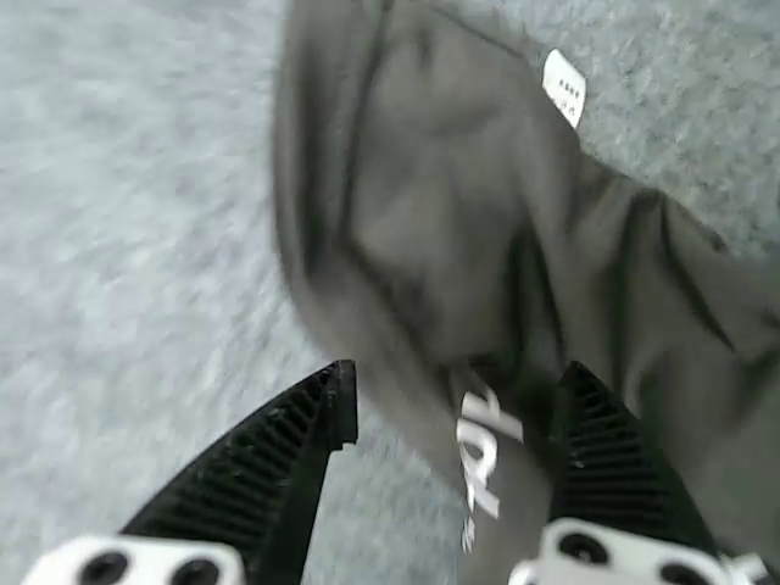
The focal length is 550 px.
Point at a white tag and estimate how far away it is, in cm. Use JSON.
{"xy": [563, 85], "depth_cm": 13.4}
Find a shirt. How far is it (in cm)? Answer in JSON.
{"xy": [488, 244], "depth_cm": 13.9}
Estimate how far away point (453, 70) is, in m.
0.127
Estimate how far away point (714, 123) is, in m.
0.137
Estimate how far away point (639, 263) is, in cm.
14.2
